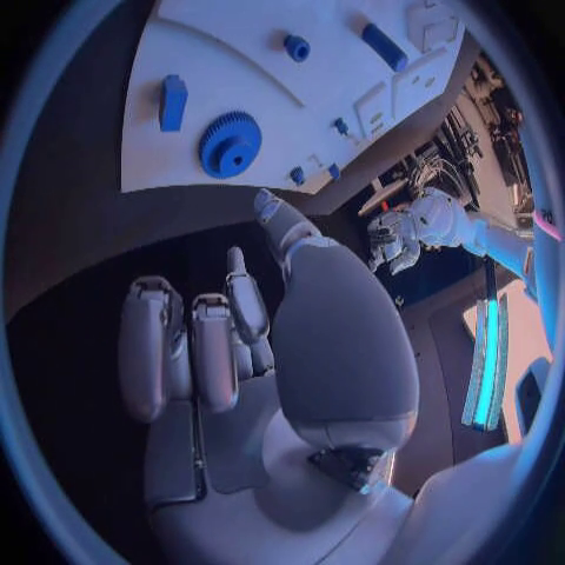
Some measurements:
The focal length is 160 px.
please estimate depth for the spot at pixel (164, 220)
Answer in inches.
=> 6.9 in
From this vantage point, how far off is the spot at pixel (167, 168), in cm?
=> 10.9 cm
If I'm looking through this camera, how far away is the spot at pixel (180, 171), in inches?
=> 4.8 in
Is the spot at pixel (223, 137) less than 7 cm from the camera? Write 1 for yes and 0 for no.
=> 0
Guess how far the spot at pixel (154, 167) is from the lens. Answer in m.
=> 0.098 m
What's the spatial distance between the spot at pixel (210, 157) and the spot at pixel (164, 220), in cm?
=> 11.3 cm
